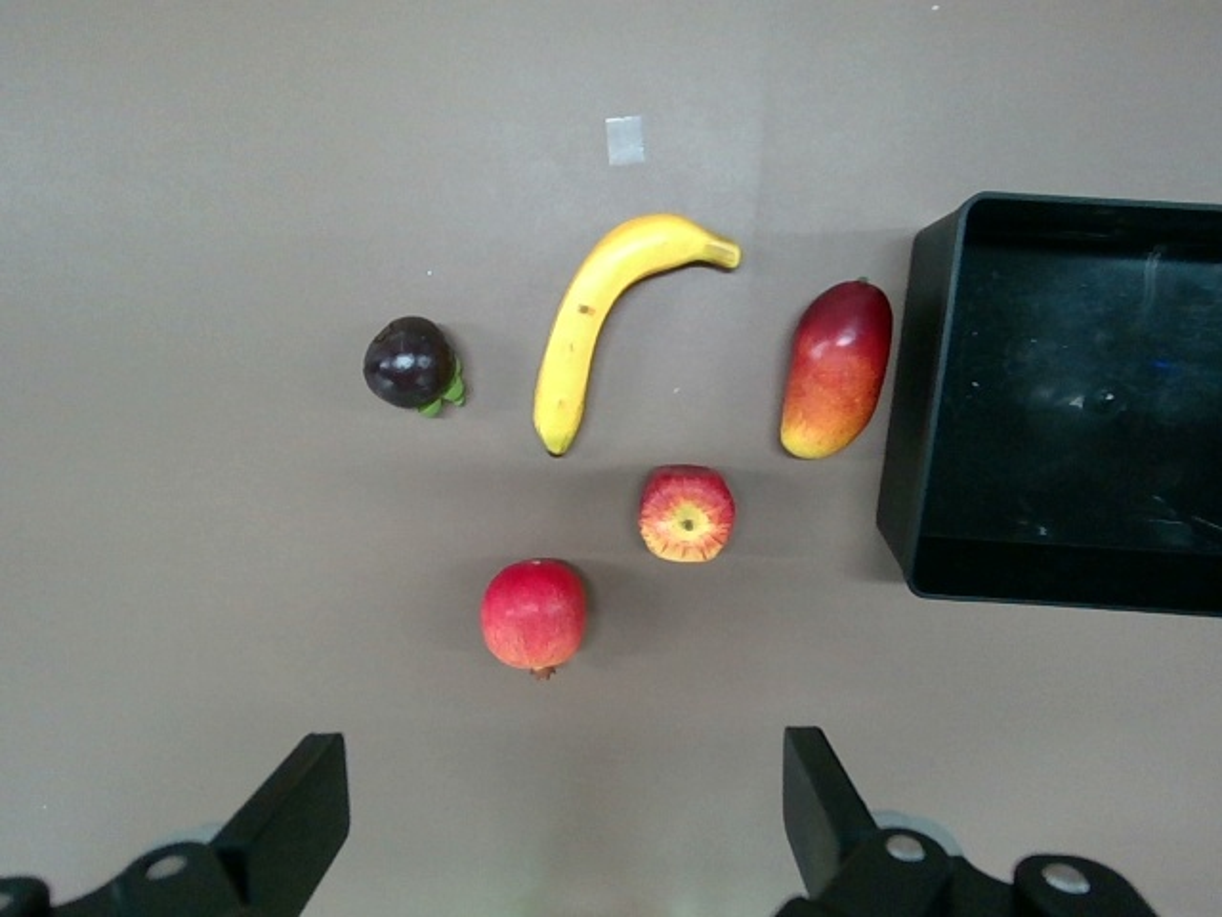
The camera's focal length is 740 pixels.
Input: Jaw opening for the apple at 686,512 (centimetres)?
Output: 6.4 cm
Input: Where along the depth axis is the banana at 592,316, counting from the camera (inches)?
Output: 19.4 in
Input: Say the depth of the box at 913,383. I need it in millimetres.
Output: 474 mm
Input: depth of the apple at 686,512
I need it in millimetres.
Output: 494 mm
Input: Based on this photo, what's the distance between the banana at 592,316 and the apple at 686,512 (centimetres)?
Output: 14.5 cm
